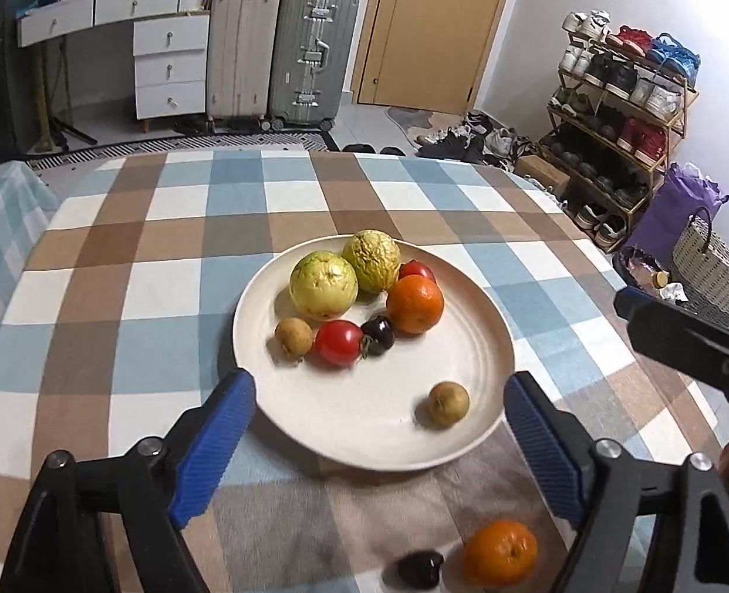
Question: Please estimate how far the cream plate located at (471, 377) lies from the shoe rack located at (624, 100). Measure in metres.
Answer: They're about 2.095 m apart.

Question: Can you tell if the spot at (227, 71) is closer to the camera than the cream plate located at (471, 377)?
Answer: Nope.

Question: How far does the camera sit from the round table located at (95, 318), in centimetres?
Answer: Close to 29.4 cm.

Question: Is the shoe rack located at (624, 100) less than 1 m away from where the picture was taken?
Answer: Nope.

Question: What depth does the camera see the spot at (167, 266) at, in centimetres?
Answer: Estimated at 36.4 cm.

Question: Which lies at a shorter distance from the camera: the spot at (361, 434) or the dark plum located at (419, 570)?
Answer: The dark plum located at (419, 570) is nearer.

